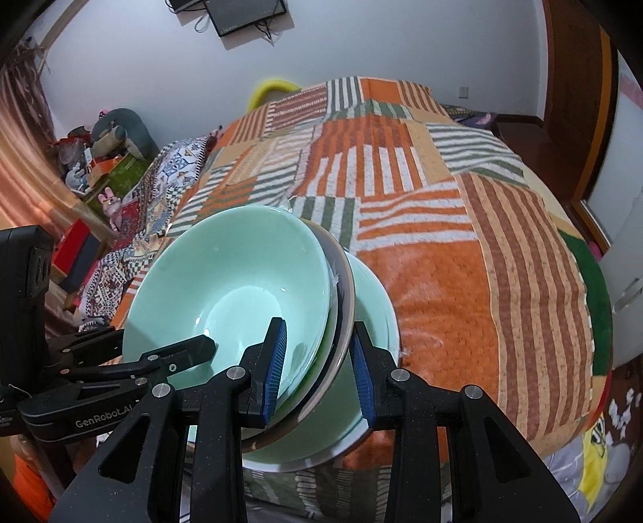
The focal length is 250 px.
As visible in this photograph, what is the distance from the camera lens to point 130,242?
73.3 cm

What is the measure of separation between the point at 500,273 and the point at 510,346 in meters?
0.06

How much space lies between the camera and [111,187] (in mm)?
1081

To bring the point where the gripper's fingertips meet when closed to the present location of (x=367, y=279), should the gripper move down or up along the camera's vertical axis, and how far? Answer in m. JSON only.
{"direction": "up", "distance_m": 0.027}

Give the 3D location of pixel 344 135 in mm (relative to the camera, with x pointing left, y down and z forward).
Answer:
(-50, -223, 379)

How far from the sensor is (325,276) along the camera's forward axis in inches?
4.33

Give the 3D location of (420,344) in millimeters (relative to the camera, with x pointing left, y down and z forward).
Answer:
(-77, 56, 164)

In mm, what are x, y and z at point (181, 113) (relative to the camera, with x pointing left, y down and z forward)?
(875, -1009, 1233)

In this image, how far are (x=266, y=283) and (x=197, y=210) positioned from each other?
34.4cm

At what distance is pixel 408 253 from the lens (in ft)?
0.67

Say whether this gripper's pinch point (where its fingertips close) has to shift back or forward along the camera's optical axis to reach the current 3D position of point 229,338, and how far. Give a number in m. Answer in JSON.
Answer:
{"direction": "forward", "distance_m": 0.032}

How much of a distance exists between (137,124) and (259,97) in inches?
33.31

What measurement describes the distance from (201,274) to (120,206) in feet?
3.29

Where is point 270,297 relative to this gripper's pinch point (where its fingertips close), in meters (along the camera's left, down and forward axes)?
(0.031, -0.016, 0.037)

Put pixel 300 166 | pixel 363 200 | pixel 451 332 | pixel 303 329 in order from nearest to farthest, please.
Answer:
pixel 303 329 < pixel 451 332 < pixel 363 200 < pixel 300 166

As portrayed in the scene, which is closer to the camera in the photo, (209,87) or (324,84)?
(324,84)

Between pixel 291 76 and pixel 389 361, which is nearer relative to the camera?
pixel 389 361

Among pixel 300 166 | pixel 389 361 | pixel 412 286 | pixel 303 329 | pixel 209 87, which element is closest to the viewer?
pixel 389 361

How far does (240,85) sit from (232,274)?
1528 mm

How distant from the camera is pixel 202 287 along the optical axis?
17.7cm

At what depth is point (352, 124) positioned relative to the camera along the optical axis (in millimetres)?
443

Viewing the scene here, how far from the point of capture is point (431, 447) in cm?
4.5

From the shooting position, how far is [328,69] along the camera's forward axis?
44.43 inches

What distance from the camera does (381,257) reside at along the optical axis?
0.21m

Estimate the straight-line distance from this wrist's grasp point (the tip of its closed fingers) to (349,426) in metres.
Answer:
0.07

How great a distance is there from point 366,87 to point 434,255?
627 mm

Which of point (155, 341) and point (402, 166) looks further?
point (402, 166)
